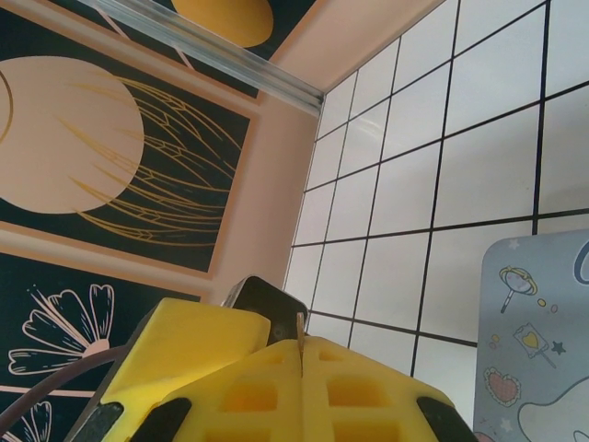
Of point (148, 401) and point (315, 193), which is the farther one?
point (315, 193)

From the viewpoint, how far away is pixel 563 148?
265mm

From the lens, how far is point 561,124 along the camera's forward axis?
0.272 m

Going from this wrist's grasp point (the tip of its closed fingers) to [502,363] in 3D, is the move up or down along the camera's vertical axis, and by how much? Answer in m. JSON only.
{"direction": "down", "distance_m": 0.037}

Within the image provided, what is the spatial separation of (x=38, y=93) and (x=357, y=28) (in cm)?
50.4

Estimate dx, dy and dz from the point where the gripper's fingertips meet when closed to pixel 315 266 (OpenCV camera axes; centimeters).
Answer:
(2.9, 2.7, 44.4)

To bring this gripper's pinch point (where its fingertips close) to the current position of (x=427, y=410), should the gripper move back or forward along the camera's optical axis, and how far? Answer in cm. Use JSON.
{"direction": "back", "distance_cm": 3.4}

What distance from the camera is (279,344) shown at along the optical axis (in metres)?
0.085

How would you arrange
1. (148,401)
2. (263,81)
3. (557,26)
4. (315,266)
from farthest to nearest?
1. (263,81)
2. (315,266)
3. (557,26)
4. (148,401)

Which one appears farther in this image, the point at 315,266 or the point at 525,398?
the point at 315,266

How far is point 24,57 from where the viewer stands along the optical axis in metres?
0.546

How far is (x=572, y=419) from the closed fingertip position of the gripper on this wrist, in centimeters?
14.1

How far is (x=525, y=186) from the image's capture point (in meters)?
0.283

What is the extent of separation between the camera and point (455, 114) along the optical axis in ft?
1.226

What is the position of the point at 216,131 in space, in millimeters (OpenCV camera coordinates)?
(-144, -174, 675)

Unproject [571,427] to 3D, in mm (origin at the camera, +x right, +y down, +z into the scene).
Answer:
(118, 86, 154)

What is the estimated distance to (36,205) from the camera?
0.536 m

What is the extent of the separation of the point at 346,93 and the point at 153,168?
35.2cm

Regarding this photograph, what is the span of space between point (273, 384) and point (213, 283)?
23.31 inches

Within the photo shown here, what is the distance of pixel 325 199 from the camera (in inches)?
22.39

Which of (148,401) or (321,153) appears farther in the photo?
(321,153)

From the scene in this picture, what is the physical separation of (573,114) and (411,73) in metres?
0.233

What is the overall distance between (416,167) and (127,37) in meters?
0.538

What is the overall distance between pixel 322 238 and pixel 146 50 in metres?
0.452

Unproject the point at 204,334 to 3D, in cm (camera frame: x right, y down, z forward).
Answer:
(-2.3, 2.8, 9.2)

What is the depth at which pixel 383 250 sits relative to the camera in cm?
41.2

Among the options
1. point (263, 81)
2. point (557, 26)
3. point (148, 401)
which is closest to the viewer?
point (148, 401)
